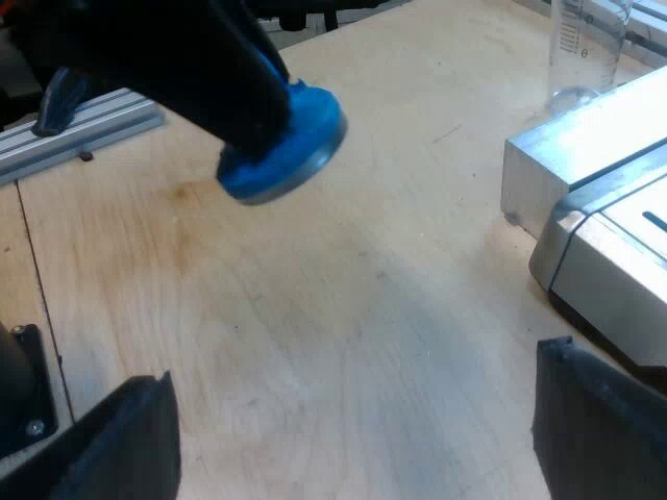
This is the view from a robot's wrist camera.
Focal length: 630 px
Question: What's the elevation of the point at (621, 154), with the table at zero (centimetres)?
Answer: 5 centimetres

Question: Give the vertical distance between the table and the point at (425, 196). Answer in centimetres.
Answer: 0 centimetres

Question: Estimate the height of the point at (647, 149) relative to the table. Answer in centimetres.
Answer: 5 centimetres

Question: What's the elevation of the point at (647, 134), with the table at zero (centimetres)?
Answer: 5 centimetres

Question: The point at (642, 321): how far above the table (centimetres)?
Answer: 4 centimetres

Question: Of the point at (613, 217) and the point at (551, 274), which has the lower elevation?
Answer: The point at (551, 274)

